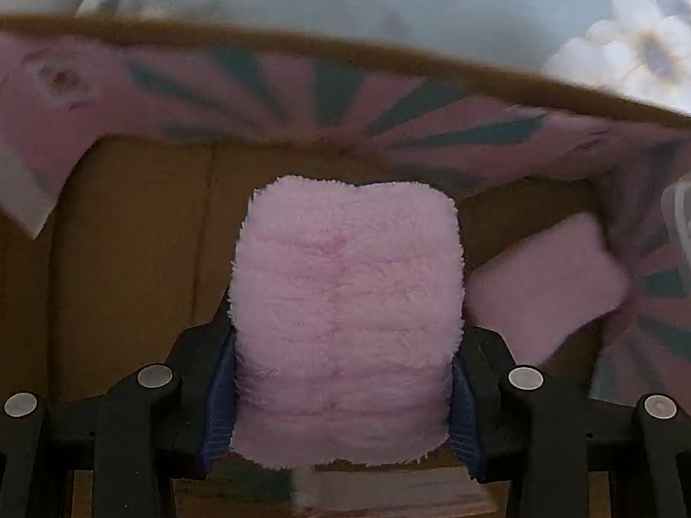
The fluffy pink cloth at [347, 280] is roughly 4.9 centimeters across.
The cardboard box lies at roughly 20.7 centimeters from the camera.
Along the camera's viewing axis, the fluffy pink cloth at [347, 280] is 9.7 centimeters out.
